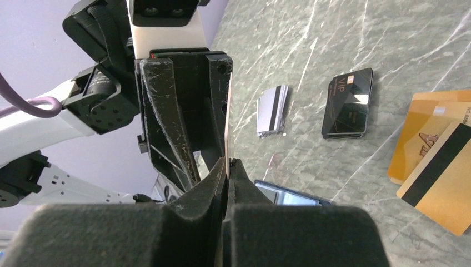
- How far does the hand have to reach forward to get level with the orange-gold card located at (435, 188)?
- Around 2 centimetres to go.
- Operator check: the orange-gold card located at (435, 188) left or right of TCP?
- Easy: right.
